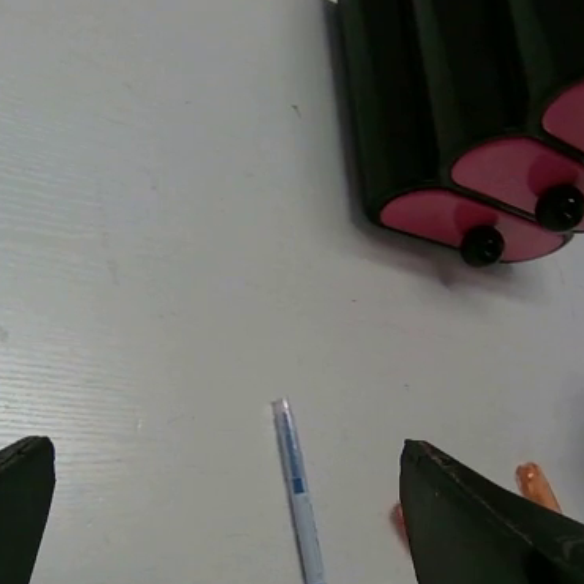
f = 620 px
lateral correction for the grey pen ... right
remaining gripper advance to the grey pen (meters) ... 0.06
